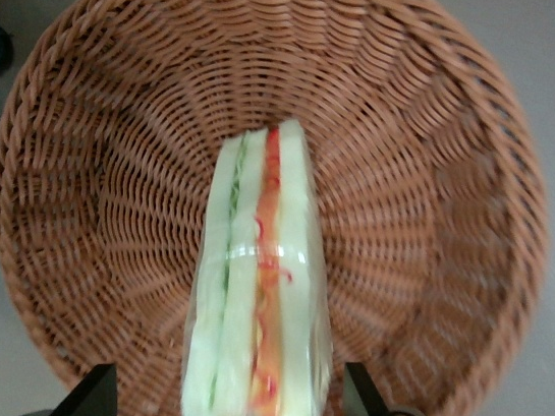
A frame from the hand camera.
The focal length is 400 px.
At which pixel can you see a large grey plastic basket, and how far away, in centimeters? I can't find the large grey plastic basket in this picture.
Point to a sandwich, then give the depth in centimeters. (259, 297), 16.1 cm
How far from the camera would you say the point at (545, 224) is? 17.8 cm
